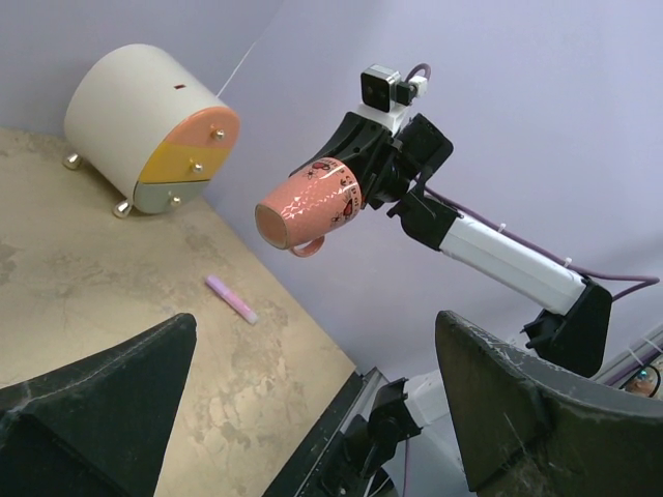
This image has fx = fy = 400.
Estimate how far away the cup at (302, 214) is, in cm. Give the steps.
True size ~ 10.3 cm
Edges: (270, 244), (351, 170)
Apparent size = sqrt((351 - 270)**2 + (244 - 170)**2) = 110 px
Distance from the camera = focal length * true size / apparent size = 400 * 10.3 / 110 = 37.5 cm
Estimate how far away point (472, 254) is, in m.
0.517
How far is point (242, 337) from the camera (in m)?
0.697
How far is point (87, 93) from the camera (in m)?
0.627
